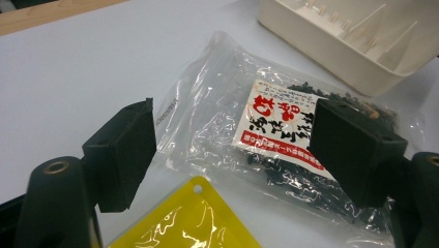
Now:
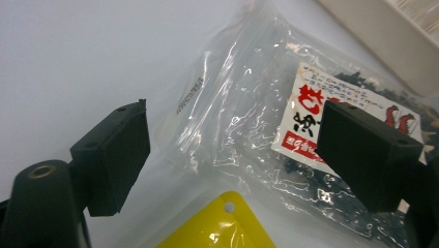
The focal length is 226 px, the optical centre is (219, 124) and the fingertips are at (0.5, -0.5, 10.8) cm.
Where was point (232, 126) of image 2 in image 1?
[199, 130]
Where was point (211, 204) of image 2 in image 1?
[182, 186]
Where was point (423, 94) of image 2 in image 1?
[367, 94]
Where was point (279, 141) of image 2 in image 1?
[237, 138]
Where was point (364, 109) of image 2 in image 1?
[310, 108]
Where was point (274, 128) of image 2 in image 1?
[234, 129]
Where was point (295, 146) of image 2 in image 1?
[251, 141]
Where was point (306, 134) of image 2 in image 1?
[260, 132]
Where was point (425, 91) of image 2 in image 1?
[367, 91]
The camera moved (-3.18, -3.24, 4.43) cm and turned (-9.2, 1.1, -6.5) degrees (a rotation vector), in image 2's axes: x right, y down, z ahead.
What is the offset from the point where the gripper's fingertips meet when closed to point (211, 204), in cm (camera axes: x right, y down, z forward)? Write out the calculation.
Match in image 1: (182, 186)
Lens distortion: small
With the camera's turn undone = (182, 186) rotated by (9.2, -1.1, 6.5) degrees = (174, 144)
Parallax in y = 144 − 204 = -60 px
Pixels from centre = 144 − 124 = 20 px
Depth = (focal length × move down − pixels from centre × move ahead) ÷ parallax = (226 × (-3.24) − 20 × 4.43) ÷ (-60) = (-732.24 − 88.6) ÷ (-60) = -820.84 ÷ (-60) = 13.7 cm
Right of the camera = (x − centre x) × depth ÷ focal length = (211 − 219) × 13.7 ÷ 226 = -0.5 cm
Down from the camera = (y − centre y) × depth ÷ focal length = (204 − 124) × 13.7 ÷ 226 = 4.8 cm
Offset = (right, down, depth) − fingertips = (-0.5, 4.8, 13.7) − (0.5, -0.5, 10.8) = (-1.0, 5.3, 2.9) cm
Between the fingers? no
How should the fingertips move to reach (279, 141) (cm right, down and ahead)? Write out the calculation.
Match in image 1: (237, 138)
Lens distortion: small
With the camera's turn undone = (237, 138) rotated by (9.2, -1.1, 6.5) degrees = (233, 103)
Parallax in x = 233 − 279 = -46 px
Pixels from centre = 233 − 219 = 14 px
Depth = (focal length × move right − pixels from centre × move ahead) ÷ parallax = (226 × (-3.18) − 14 × 4.43) ÷ (-46) = (-718.68 − 62.02) ÷ (-46) = -780.7 ÷ (-46) = 17.0 cm
Right of the camera = (x − centre x) × depth ÷ focal length = (279 − 219) × 17.0 ÷ 226 = 4.5 cm
Down from the camera = (y − centre y) × depth ÷ focal length = (141 − 124) × 17.0 ÷ 226 = 1.3 cm
Offset = (right, down, depth) − fingertips = (4.5, 1.3, 17.0) − (0.5, -0.5, 10.8) = (4.0, 1.8, 6.2) cm
Between the fingers? no
